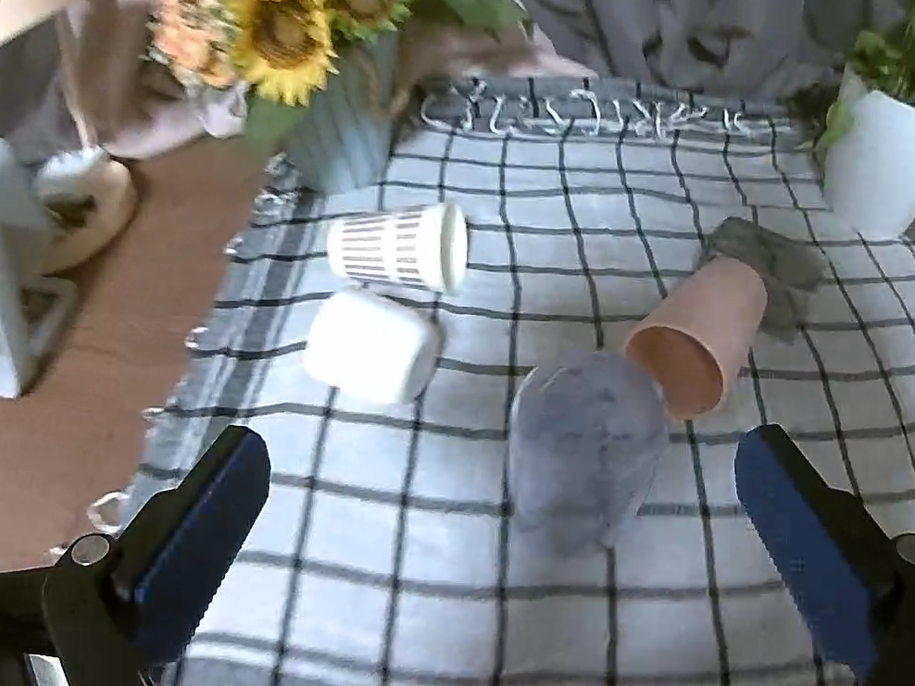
Q1. If the camera were centred on the white cup at pixel [418, 247] and should pan to centre the white potted plant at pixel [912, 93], which pan direction would be an error, right or left?
A) left
B) right
A1. A)

Q2. Turn this picture through a full turn: is the white potted plant then on the left or right of it?
A) right
B) left
A2. A)

Q3. If the white cup at pixel [418, 247] should be pushed toward the tan cup at pixel [711, 305], do the fingers go on its right or left side in the camera image?
A) right
B) left
A3. B)

